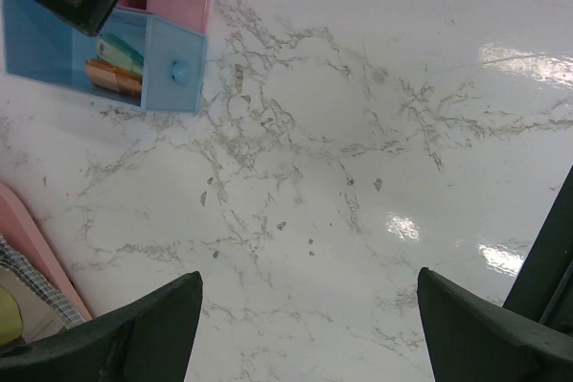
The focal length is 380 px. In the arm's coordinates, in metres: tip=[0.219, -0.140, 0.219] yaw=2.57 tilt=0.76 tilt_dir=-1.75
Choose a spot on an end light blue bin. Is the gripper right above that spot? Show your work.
End light blue bin: pixel (171, 72)
Spot straight below the gripper: (388, 210)
Gap right in the picture ≈ -0.192 m
Gap up in the picture ≈ 0.124 m
Picture right, in the arm's axes = (cos(yaw), sin(yaw)) = (cos(2.57), sin(2.57)) = (-0.841, 0.541)
Picture up, in the arm's axes = (-sin(yaw), cos(yaw)) = (-0.541, -0.841)
Move = gap right × picture right + gap up × picture up = -0.192 × (-0.841, 0.541) + 0.124 × (-0.541, -0.841) = (0.094, -0.208) m
Goal = tip + move = (0.219, -0.140) + (0.094, -0.208) = (0.313, -0.348) m
Length of the move = √(0.094² + (-0.208)²) = 0.228 m
Lined up (within 0.02 m)? 0.228 ≥ 0.02, so no
